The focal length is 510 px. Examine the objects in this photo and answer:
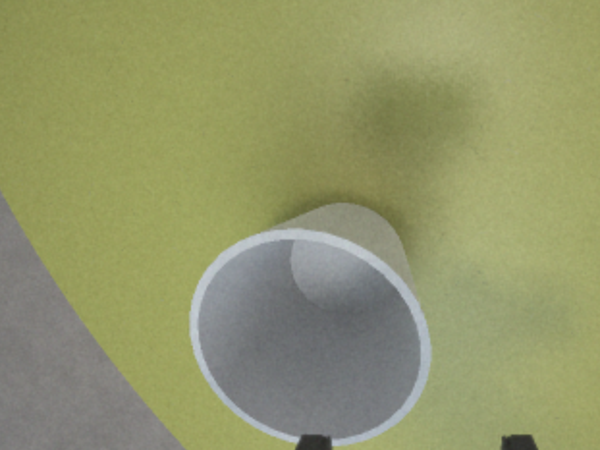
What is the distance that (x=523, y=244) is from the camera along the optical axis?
20.7 cm

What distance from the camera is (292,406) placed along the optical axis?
180mm

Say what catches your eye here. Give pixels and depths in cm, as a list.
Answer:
- cup (313,327): 22.1 cm

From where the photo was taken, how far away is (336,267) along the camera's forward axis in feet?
0.745

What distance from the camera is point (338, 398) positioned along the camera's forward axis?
0.182 metres

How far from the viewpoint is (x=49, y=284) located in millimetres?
696

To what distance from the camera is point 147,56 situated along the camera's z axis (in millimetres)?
227

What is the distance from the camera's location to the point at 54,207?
10.36 inches

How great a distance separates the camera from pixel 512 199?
0.203m
